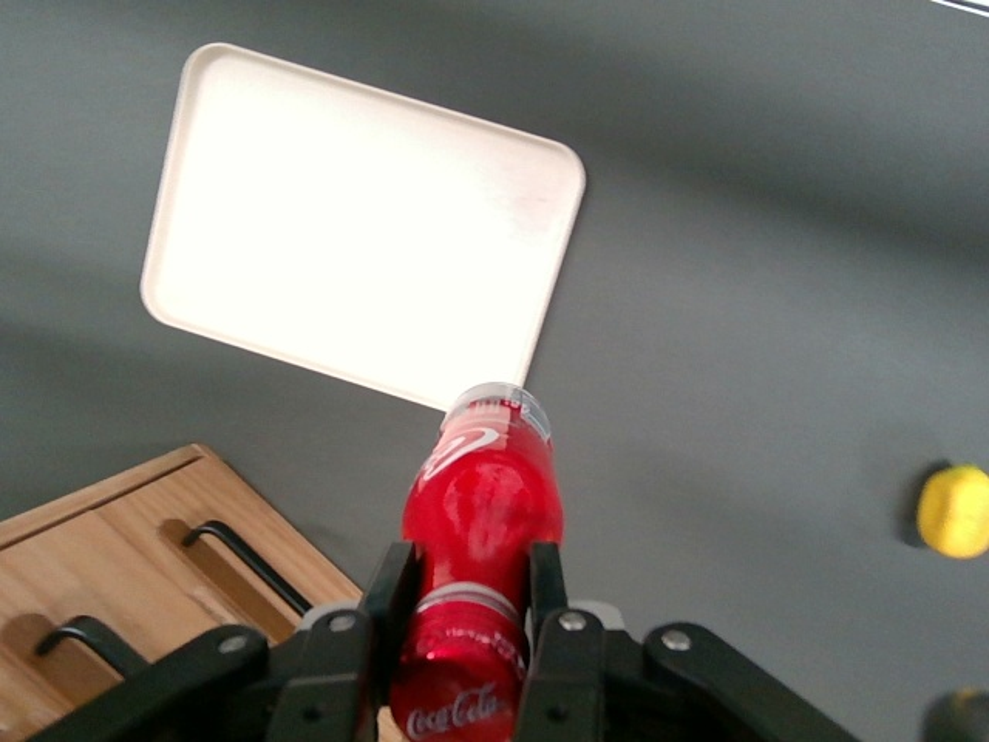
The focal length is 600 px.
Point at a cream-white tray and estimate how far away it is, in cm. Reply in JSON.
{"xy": [348, 224], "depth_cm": 56.2}
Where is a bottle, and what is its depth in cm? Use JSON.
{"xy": [484, 504], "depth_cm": 16.0}
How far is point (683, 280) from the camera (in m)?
0.553
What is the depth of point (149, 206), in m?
0.569
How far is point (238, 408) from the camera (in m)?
0.595
